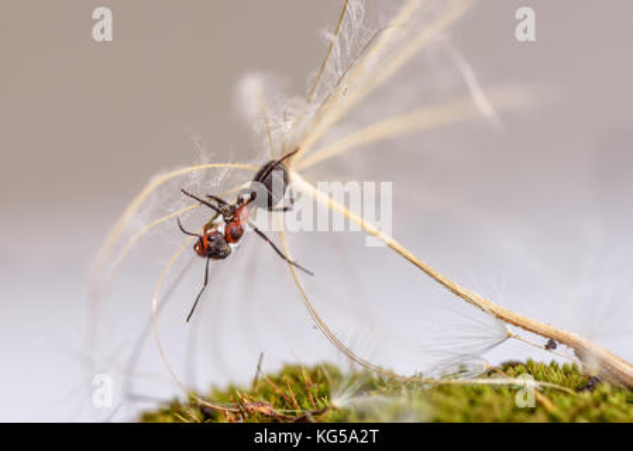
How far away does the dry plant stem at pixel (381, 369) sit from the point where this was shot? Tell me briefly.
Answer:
Close to 44 mm.
